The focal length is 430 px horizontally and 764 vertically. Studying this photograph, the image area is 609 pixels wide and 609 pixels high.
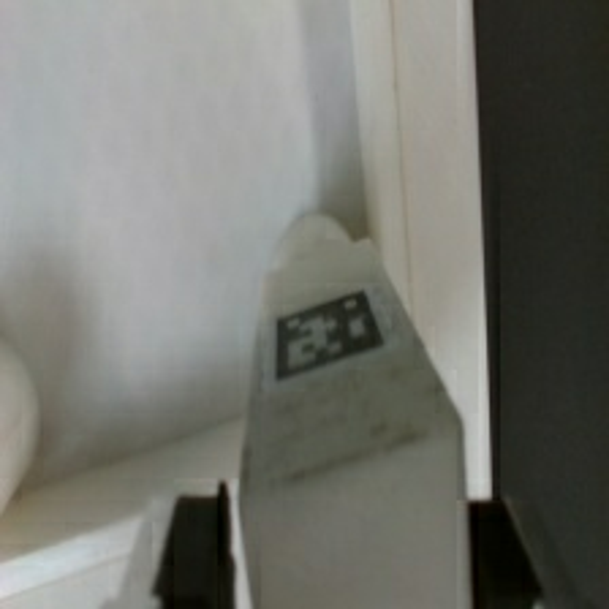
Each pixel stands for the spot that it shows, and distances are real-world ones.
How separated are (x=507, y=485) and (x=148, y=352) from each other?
0.135 metres

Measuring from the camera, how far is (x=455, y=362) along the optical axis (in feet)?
0.410

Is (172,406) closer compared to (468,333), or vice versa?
(468,333)

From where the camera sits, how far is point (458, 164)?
11.6 cm

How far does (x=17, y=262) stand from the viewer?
0.138 meters

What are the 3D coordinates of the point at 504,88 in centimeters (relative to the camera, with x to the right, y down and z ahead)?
(6.4, -3.9, 14.2)

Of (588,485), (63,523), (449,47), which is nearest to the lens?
(449,47)

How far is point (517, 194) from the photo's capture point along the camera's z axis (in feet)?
0.485

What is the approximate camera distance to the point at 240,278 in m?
0.143

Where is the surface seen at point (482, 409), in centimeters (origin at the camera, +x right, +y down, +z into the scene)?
(5.2, 1.8, 12.8)

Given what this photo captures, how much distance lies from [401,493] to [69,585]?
0.118 m

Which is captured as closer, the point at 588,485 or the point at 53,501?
the point at 53,501

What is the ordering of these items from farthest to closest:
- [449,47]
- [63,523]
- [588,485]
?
1. [588,485]
2. [63,523]
3. [449,47]

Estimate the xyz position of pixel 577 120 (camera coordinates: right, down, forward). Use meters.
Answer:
(0.091, -0.034, 0.145)

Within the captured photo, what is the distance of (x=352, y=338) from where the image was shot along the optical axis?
0.079 metres

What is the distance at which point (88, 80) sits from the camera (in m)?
0.131

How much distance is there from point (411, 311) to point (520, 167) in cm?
5.6

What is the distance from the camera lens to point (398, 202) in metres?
0.116

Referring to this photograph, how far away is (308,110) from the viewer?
0.136 m

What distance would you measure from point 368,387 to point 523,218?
4.22 inches

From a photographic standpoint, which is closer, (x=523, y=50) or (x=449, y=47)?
(x=449, y=47)
